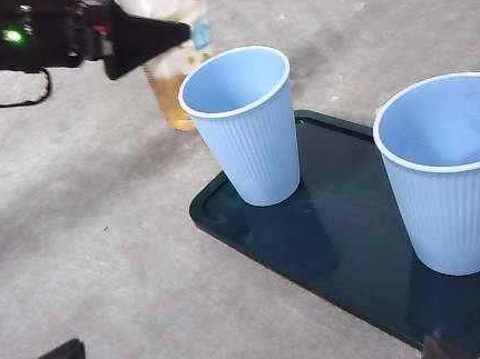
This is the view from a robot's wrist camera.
Splitting the image down the middle, would the right piece hold more or less of the dark tray at x=335, y=239 than the left piece? more
Which way should a virtual pan shift the view, left or right, so that the dark tray at x=335, y=239 drifts toward the edge? left
